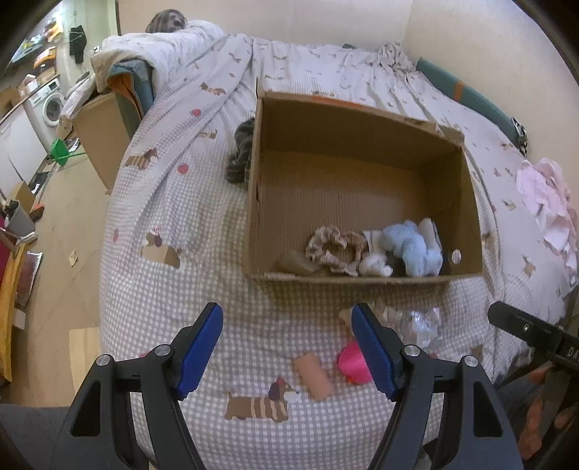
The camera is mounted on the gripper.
The picture puts the point at (387, 289) at a depth of 9.7 inches.
Of the point at (414, 92) and the point at (107, 264), the one sitting further away is the point at (414, 92).
Measured from the camera, the point at (140, 211) is 10.6 inches away.
The point at (324, 155) sits 11.9 inches from the camera.
In this image, the depth of the point at (174, 245) is roughly 10.1 inches.
The distance from the camera to the point at (269, 158) is 11.6 inches.
